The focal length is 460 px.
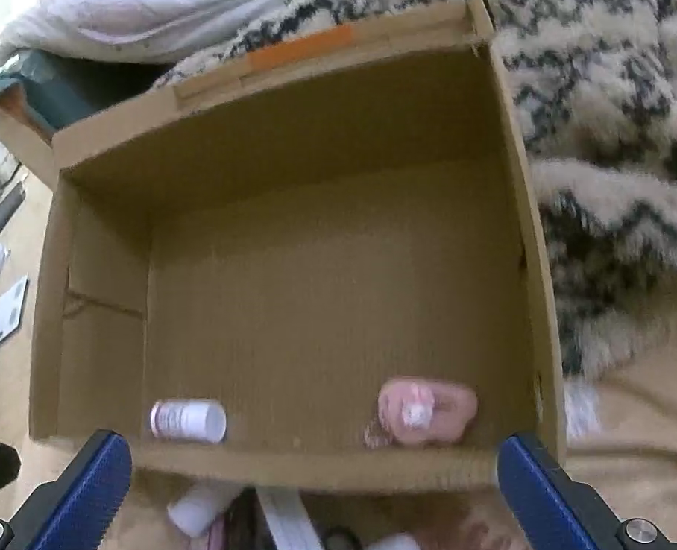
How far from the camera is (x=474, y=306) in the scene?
10.04 inches

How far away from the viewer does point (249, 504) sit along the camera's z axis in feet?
0.802

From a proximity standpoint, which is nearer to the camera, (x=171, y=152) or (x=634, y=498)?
(x=634, y=498)

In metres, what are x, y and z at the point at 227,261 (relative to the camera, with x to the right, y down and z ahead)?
(-0.080, -0.010, 0.326)

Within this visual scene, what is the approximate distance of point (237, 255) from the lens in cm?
32.3

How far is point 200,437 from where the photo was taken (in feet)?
0.886

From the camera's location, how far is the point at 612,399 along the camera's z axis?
0.210 metres

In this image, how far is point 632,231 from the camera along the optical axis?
194mm

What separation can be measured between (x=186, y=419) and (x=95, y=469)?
19.9 cm

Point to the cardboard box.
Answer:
[291, 469]

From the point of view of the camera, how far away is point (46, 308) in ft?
0.823

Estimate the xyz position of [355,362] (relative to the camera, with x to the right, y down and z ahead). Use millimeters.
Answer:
(10, 52, 271)

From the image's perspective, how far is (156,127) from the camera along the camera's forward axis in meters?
0.240

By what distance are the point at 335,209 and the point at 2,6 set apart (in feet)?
11.485

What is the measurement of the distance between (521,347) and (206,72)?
366 millimetres

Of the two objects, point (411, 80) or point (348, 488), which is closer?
point (348, 488)

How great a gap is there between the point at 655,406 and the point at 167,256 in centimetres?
35.2

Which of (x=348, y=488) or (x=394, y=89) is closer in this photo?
(x=348, y=488)
